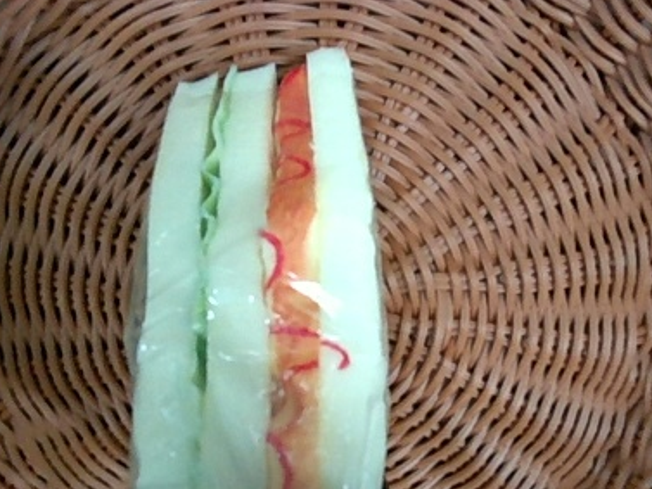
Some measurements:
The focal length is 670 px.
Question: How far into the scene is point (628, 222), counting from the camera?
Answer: 197 millimeters.

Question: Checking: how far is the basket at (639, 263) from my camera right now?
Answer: 197 millimeters.

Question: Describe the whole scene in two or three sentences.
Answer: A sandwich-like item in clear plastic wrap lies on a brown woven wicker surface. It has pale, whitish-green slices with a ruffled green layer and an orange-red layer between them, and thin red squiggles show along the orange layer. The wrap catches the light in a few shiny spots.

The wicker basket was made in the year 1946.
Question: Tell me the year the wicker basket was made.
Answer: The wicker basket was made in 1946.

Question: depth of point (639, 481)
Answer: 198 millimeters.

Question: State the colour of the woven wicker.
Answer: The woven wicker is brown.

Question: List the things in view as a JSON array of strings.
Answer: ["wrapped sandwich", "wicker basket"]

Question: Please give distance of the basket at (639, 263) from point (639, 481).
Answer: 67 millimeters.

